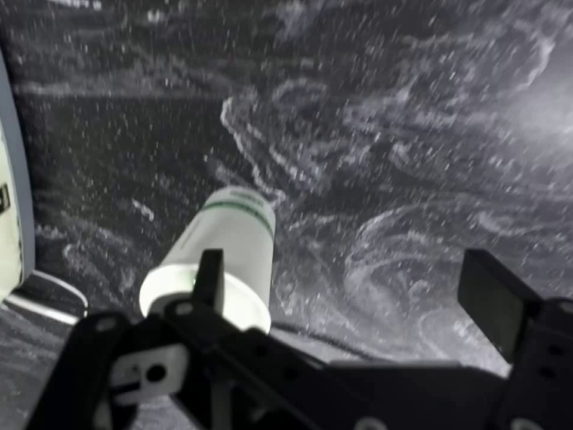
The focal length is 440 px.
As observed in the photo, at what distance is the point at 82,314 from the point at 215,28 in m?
0.355

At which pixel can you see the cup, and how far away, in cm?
(245, 245), 29.7 cm

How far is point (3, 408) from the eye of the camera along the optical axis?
25.58 inches

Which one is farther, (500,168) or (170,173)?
(170,173)

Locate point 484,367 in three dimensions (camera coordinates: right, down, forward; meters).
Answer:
(0.196, 0.151, 0.448)

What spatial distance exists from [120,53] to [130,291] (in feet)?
0.812

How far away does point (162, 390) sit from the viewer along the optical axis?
0.114 m

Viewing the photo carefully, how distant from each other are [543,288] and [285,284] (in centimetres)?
21.7

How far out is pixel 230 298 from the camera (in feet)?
0.906

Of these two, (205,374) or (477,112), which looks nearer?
(205,374)

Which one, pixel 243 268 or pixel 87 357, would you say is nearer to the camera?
pixel 87 357

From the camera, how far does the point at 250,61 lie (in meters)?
0.292

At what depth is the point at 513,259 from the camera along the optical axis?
0.363 meters

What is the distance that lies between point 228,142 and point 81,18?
129 millimetres

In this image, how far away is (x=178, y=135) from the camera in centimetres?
33.2

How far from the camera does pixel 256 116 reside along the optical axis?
31.5 centimetres

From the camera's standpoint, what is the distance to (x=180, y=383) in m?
0.115

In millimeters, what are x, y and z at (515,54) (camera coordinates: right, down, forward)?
(136, -96, 271)
